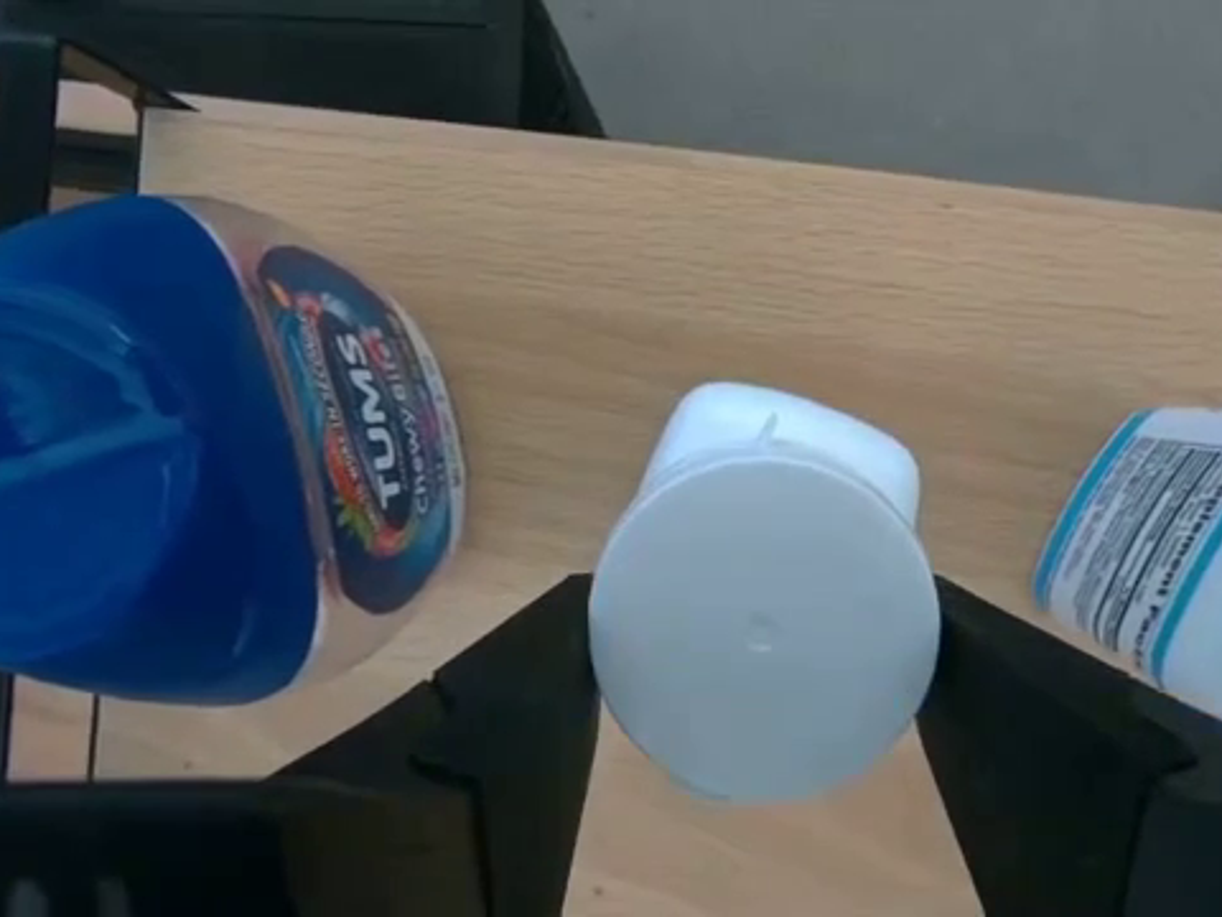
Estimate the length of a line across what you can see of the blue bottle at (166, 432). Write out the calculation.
Physical span: about 6.7 cm
Edges: (114, 198), (227, 703)
Apparent span = sqrt((227 - 114)^2 + (703 - 198)^2) = 517 px
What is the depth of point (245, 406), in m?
0.100
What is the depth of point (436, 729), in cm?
6.5
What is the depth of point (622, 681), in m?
0.092
